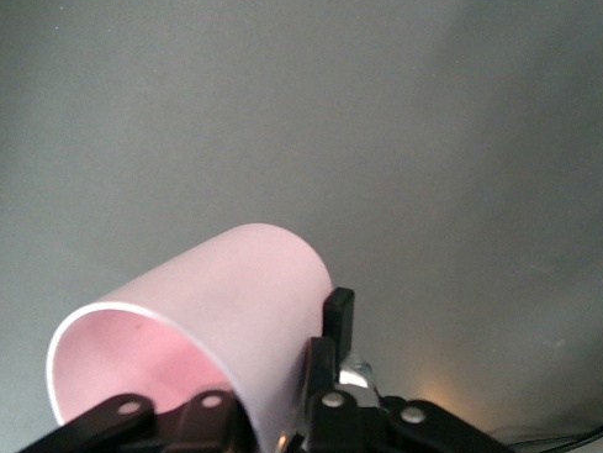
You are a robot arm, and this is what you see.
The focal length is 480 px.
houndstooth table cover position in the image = can't see any houndstooth table cover
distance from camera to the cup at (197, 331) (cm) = 12.1
